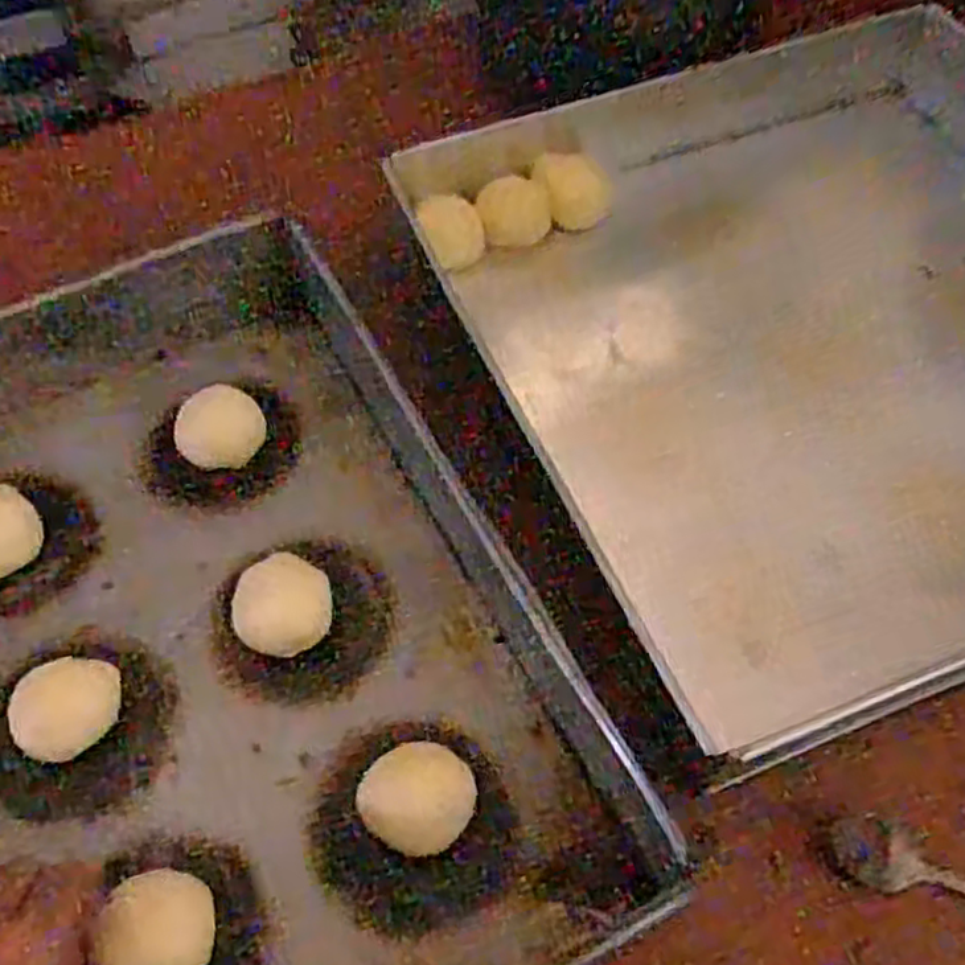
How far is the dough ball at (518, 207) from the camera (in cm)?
60.4
